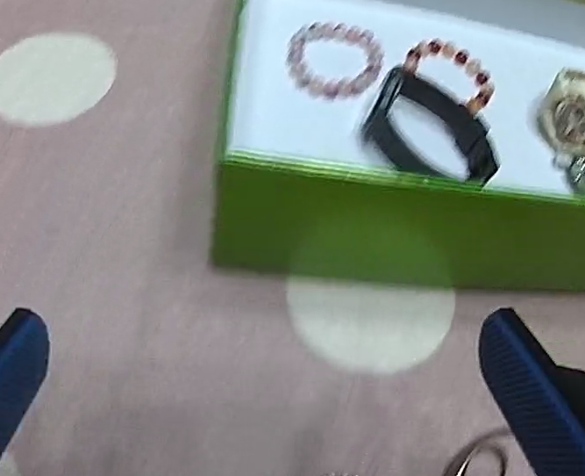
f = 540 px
Prompt: I'm trying to figure out if point [542, 266] or point [162, 75] is closer to the camera. Which?
Response: point [542, 266]

Prompt: How far into the scene is point [382, 37], counting from the camera? (Unit: m) Leave out the unit.
Response: 0.307

Prompt: What's the z-distance of point [295, 62] from the camera? (Unit: m) Leave out the unit.
Response: 0.278

